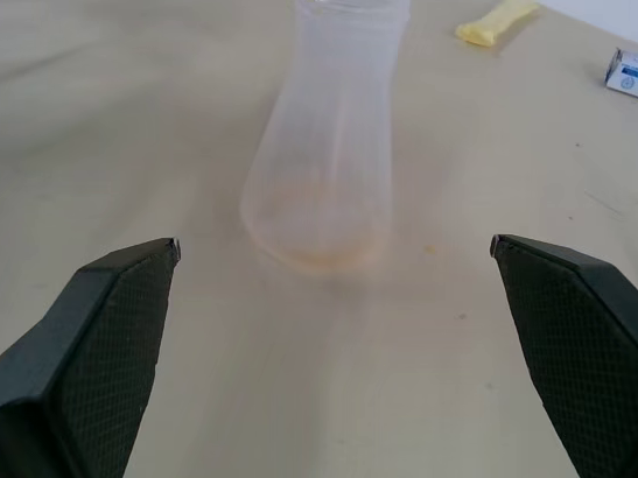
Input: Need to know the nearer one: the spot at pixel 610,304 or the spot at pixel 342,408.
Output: The spot at pixel 610,304, by the look of it.
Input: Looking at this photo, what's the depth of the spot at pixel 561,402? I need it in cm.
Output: Roughly 7.6 centimetres.
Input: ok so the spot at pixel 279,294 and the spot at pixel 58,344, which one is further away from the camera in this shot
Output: My answer is the spot at pixel 279,294.
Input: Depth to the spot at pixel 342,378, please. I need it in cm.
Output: 20.6 centimetres, roughly.
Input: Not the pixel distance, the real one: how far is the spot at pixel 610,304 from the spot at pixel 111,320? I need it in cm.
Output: About 7.4 centimetres apart.
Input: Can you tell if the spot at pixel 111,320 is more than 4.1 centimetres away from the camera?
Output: Yes
